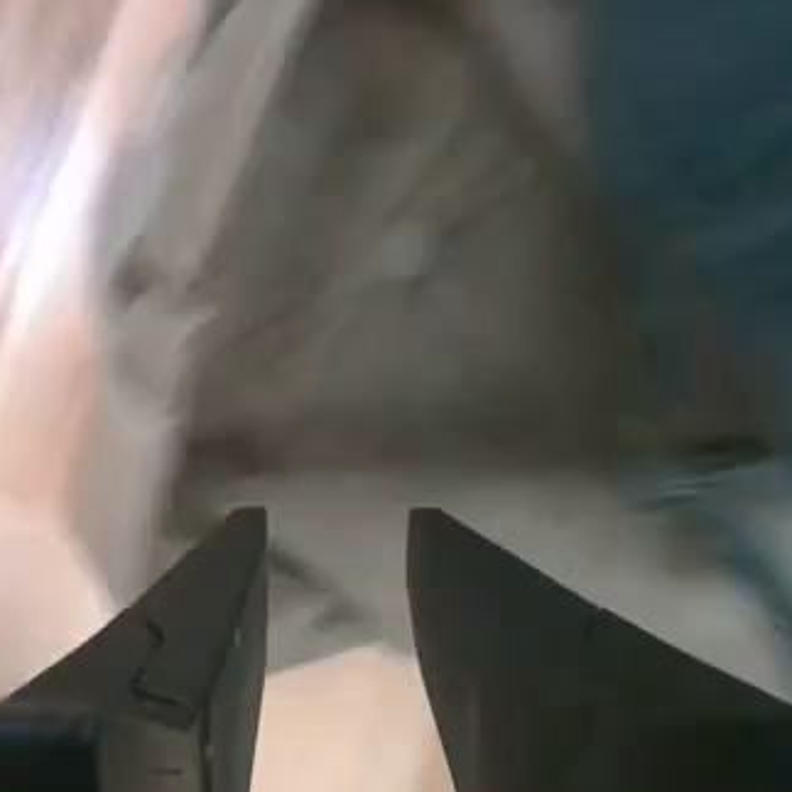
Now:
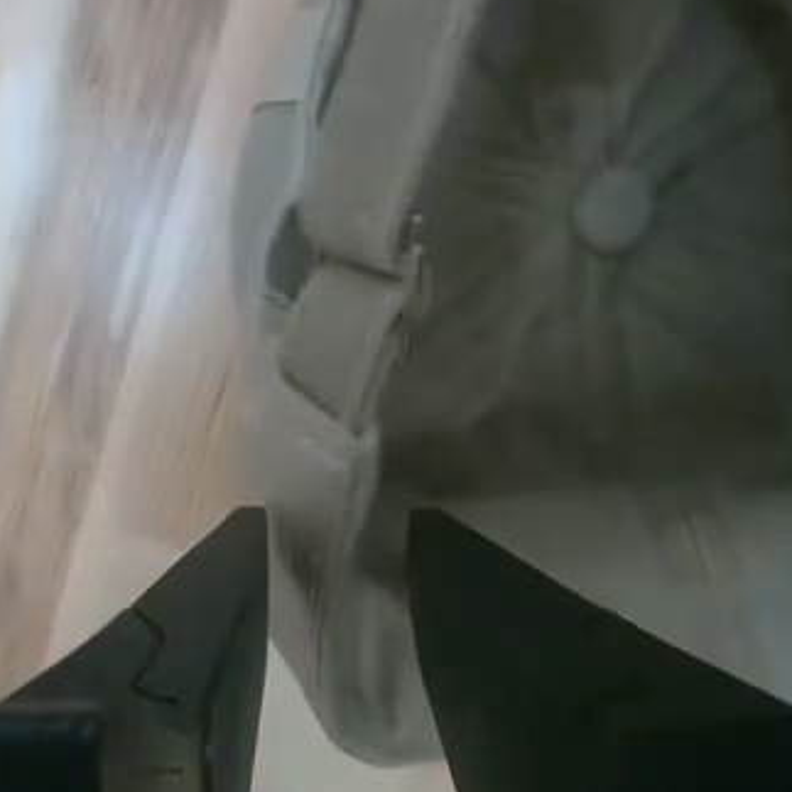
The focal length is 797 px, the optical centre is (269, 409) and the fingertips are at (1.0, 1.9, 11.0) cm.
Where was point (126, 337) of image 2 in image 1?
out of view
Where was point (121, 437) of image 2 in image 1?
out of view
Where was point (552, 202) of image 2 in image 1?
[354, 243]
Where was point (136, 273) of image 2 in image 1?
[12, 265]
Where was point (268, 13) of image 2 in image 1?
[140, 53]
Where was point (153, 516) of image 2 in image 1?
[13, 479]
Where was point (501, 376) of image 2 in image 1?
[306, 379]
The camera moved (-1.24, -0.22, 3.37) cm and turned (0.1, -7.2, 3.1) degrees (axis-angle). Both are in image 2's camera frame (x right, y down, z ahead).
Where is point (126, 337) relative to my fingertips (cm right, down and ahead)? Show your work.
Same point in image 1: out of view, so can't triangulate
Estimated depth ≈ 17.9 cm
Right of the camera = (x − centre x) × depth / focal length = (126 − 269) × 17.9 / 797 = -3.2 cm
Down from the camera = (y − centre y) × depth / focal length = (337 − 409) × 17.9 / 797 = -1.6 cm
Offset = (right, down, depth) − fingertips = (-3.2, -1.6, 17.9) − (1.0, 1.9, 11.0) = (-4.2, -3.5, 6.9) cm
Between the fingers? no
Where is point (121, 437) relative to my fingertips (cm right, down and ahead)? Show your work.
Same point in image 1: out of view, so can't triangulate
Estimated depth ≈ 18.2 cm
Right of the camera = (x − centre x) × depth / focal length = (121 − 269) × 18.2 / 797 = -3.4 cm
Down from the camera = (y − centre y) × depth / focal length = (437 − 409) × 18.2 / 797 = 0.6 cm
Offset = (right, down, depth) − fingertips = (-3.4, 0.6, 18.2) − (1.0, 1.9, 11.0) = (-4.4, -1.3, 7.2) cm
Between the fingers? no
